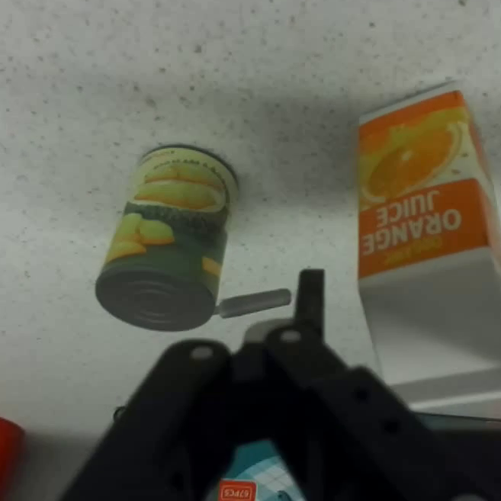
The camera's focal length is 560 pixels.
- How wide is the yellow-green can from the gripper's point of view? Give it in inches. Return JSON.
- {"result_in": 1.5}
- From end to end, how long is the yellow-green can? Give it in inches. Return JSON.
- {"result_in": 2.9}
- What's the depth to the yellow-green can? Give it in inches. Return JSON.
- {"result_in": 7.8}
